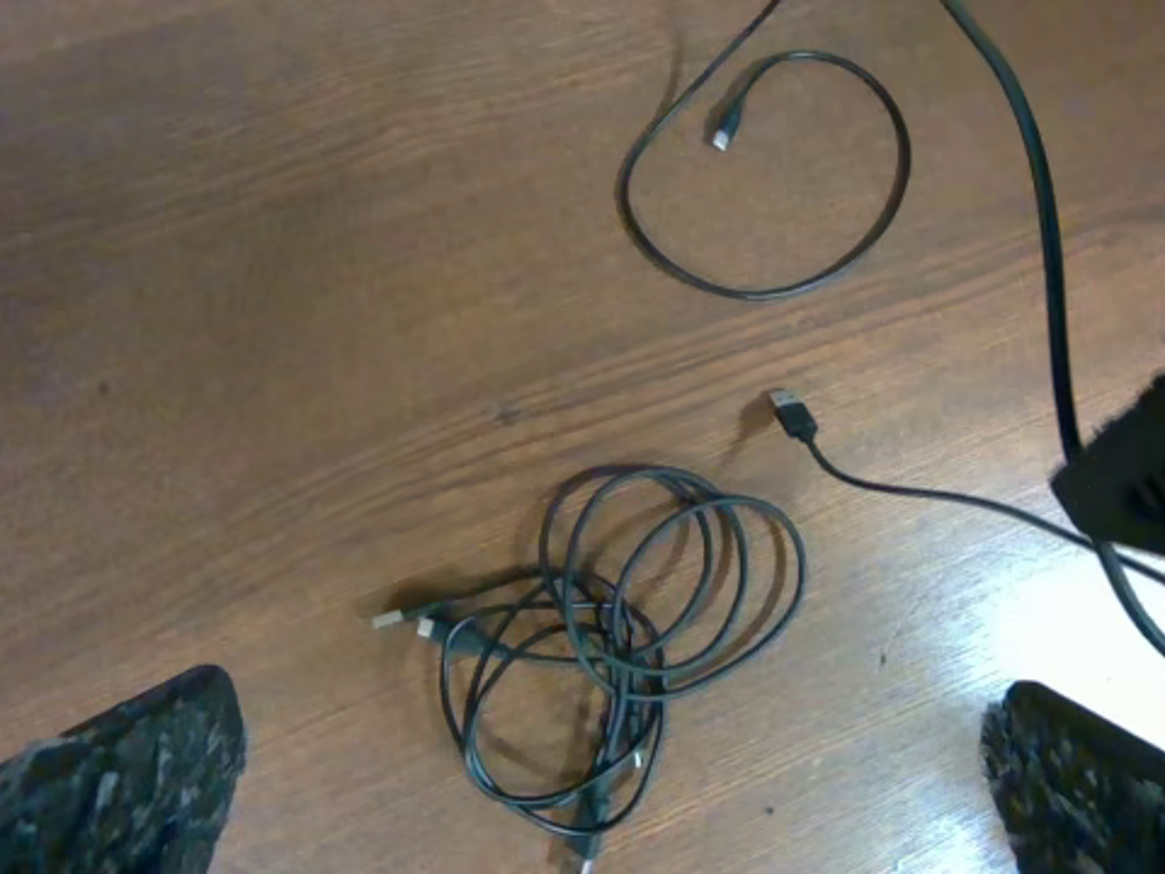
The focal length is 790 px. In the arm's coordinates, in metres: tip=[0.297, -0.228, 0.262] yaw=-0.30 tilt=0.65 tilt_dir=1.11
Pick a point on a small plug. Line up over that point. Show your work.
Small plug: pixel (790, 411)
Going straight down, the gripper lands at: (560, 621)
Gap right in the image ≈ 0.109 m
Gap up in the image ≈ 0.101 m
Image right, in the arm's axes = (cos(yaw), sin(yaw)) = (cos(-0.30), sin(-0.30)) = (0.955, -0.296)
Image up, in the arm's axes = (-sin(yaw), cos(yaw)) = (0.296, 0.955)
Move = gap right × image right + gap up × image up = 0.109 × (0.955, -0.296) + 0.101 × (0.296, 0.955) = (0.134, 0.064) m
Goal = tip + move = (0.297, -0.228) + (0.134, 0.064) = (0.431, -0.164) m
Distance to move = √(0.134² + 0.064²) = 0.148 m
Lined up before moving (within 0.02 m)? 0.148 ≥ 0.02, so no
